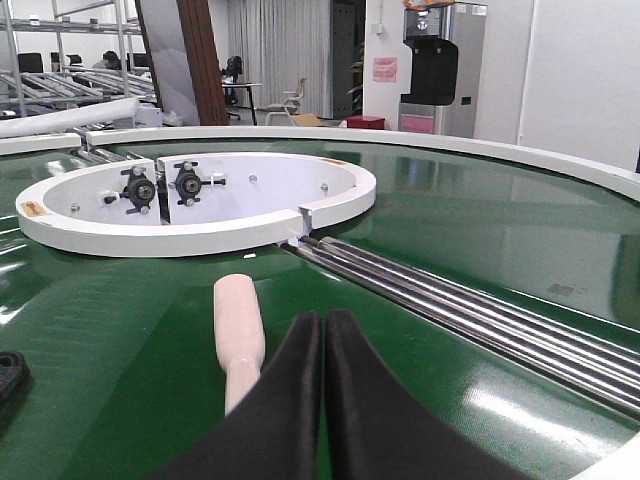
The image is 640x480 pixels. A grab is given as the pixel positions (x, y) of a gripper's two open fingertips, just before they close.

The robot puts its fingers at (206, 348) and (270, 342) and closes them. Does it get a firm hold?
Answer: Yes

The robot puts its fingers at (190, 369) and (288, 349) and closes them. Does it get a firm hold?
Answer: Yes

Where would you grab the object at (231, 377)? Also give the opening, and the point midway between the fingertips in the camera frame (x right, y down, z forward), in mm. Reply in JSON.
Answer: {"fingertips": [[202, 361], [277, 352]], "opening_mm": 59, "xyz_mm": [-64, 108, 395]}

